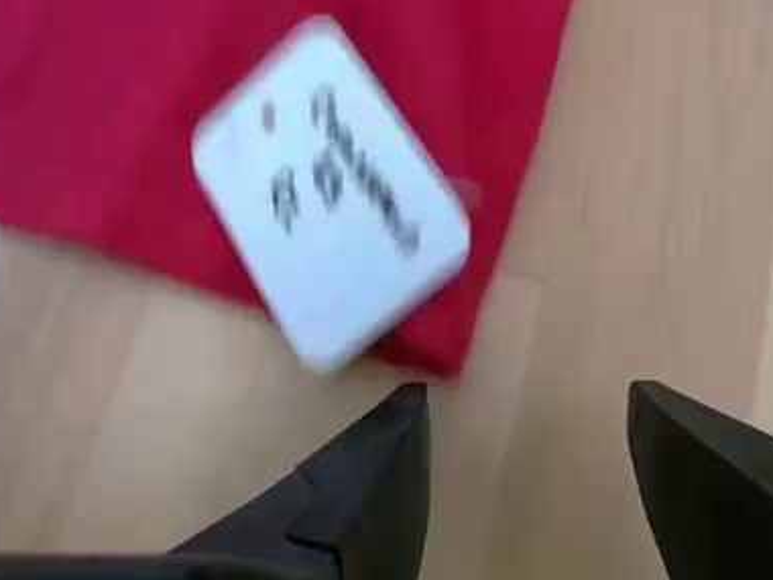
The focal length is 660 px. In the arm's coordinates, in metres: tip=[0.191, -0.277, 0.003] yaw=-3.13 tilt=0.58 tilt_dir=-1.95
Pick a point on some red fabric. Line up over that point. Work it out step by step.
Red fabric: pixel (27, 53)
Spot straight below the gripper: (488, 420)
Error right in the image ~ -0.089 m
Error up in the image ~ 0.068 m
Image right, in the arm's axes = (cos(yaw), sin(yaw)) = (cos(-3.13), sin(-3.13)) = (-1.000, -0.012)
Image up, in the arm's axes = (-sin(yaw), cos(yaw)) = (0.012, -1.000)
Move = error right * image right + error up * image up = -0.089 * (-1.000, -0.012) + 0.068 * (0.012, -1.000) = (0.090, -0.067) m
Goal = tip + move = (0.191, -0.277) + (0.090, -0.067) = (0.281, -0.344) m
Length of the move = sqrt(0.090**2 + (-0.067)**2) = 0.112 m
Lined up already (within 0.02 m)? 0.112 >= 0.02, so no
